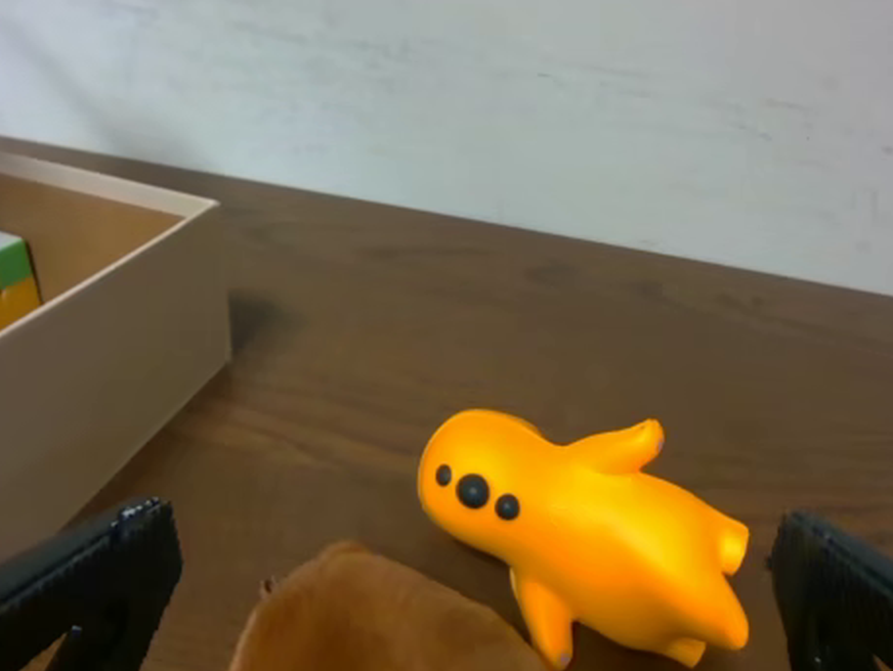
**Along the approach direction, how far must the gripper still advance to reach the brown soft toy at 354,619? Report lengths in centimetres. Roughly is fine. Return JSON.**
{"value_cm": 7}

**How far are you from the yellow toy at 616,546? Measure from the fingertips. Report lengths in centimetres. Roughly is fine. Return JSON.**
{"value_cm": 16}

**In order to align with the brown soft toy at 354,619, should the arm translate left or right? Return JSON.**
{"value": "left"}

